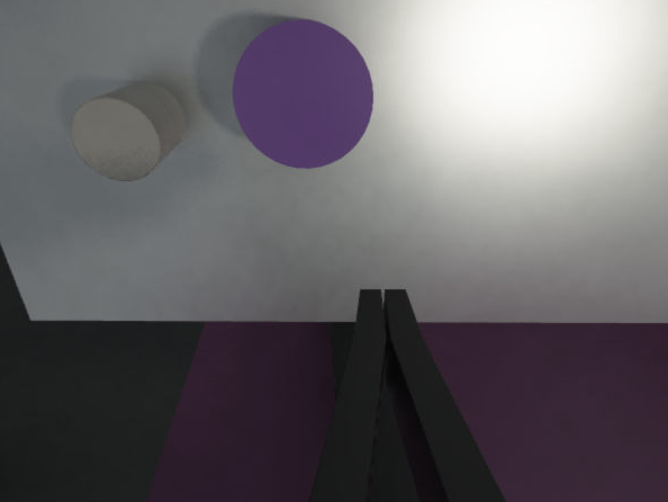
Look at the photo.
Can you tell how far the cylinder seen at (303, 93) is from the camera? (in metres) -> ~0.173 metres
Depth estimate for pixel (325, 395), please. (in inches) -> ~26.7 inches
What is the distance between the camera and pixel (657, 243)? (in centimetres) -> ~27.4 centimetres
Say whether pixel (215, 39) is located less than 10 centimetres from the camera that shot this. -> no
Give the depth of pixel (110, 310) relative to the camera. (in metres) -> ~0.275 metres
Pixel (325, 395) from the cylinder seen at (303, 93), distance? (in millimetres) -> ~590 millimetres
